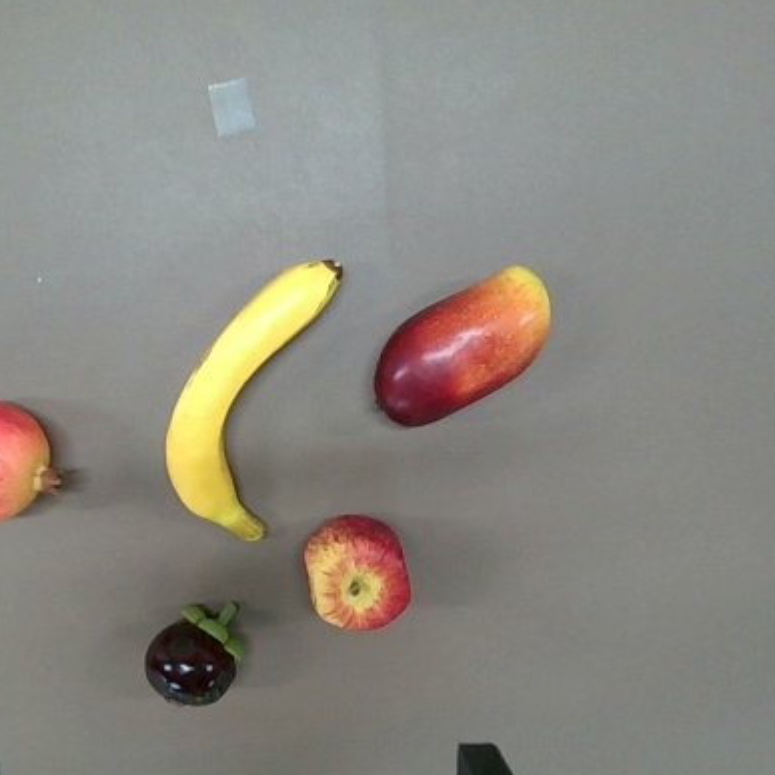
1. If the arm swaps the places of the apple and the banana, which way does the apple travel in the image, left or right?
left
2. If someone at the camera is told to take the leftmost of the two, which do they pick, the apple or the fruits?
the fruits
3. Calling sorted(objects, key=lambda o: o.y) on pixel coordinates with y pointing down, which is last, the banana or the apple?
the apple
4. Laying a cloth over one half of the frame, right or left, which half leaves the fruits uncovered?
right
5. Turned upside down by a half turn, would the image show the banana in its left half?
no
